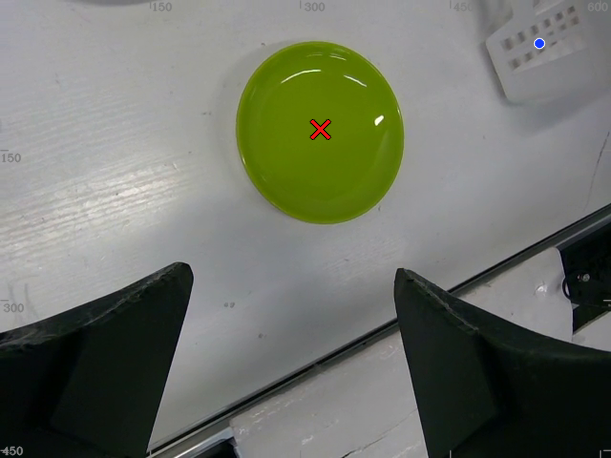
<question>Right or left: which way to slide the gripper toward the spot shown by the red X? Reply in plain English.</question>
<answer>Right, I think.</answer>
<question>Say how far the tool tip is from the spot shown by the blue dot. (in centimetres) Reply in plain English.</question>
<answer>Close to 41.2 centimetres.</answer>
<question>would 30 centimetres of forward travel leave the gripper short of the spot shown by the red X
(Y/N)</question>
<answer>N.</answer>
